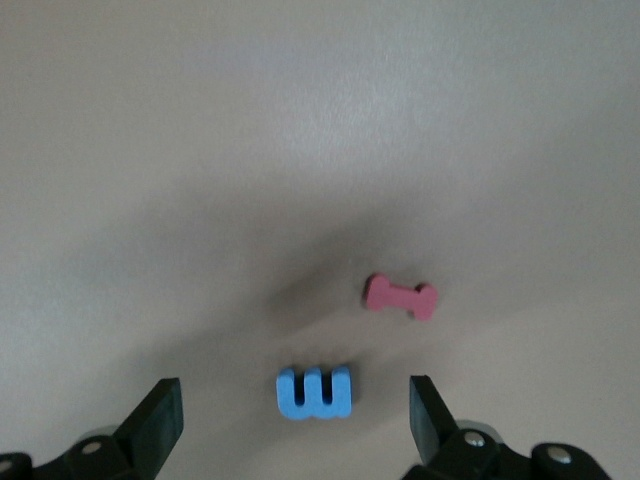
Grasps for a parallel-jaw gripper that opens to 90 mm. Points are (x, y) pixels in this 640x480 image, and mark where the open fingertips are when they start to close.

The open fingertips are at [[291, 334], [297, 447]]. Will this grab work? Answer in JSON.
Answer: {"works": true}

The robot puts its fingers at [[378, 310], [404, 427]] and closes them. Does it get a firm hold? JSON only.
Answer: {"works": false, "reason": "misses"}

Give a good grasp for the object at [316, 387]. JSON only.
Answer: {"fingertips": [[254, 385], [372, 402]]}

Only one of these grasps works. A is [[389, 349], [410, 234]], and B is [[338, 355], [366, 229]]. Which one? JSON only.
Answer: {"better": "A", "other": "slips"}

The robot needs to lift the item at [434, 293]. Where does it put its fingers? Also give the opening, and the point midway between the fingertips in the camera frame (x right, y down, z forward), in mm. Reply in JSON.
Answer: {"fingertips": [[382, 343], [413, 244]], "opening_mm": 52, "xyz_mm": [37, 26, 187]}

